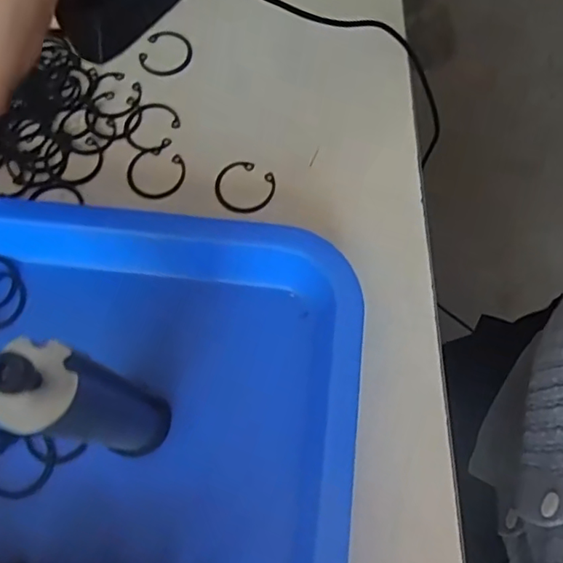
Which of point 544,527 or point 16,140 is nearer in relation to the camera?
point 544,527

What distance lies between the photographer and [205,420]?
31.3 centimetres

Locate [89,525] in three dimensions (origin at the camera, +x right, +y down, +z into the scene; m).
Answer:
(-0.097, 0.124, 0.288)

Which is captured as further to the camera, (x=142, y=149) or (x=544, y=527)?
(x=142, y=149)

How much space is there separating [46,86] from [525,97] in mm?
1239

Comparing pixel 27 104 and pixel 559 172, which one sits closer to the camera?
pixel 27 104

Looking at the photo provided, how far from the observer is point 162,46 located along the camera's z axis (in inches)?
15.26

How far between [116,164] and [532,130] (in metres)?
1.27

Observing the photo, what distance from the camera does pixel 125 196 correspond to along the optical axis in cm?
34.8

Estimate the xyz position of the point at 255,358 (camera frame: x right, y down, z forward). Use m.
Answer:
(-0.015, 0.043, 0.321)

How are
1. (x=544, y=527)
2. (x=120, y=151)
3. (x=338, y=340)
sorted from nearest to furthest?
(x=544, y=527) → (x=338, y=340) → (x=120, y=151)

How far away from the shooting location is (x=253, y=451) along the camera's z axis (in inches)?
12.02

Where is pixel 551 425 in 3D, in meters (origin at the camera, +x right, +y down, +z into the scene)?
(0.125, 0.067, 0.264)

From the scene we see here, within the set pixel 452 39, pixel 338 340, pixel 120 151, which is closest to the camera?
pixel 338 340

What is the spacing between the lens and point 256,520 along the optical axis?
0.29 meters

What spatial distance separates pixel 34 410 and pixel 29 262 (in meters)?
0.17

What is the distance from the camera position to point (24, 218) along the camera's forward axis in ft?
1.01

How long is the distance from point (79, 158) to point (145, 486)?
0.658 feet

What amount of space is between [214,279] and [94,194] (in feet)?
0.32

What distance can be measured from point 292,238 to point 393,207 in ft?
0.25

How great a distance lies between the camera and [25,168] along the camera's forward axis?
35.4 centimetres

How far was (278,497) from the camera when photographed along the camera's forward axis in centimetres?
29.3

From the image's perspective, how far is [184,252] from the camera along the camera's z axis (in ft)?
1.01
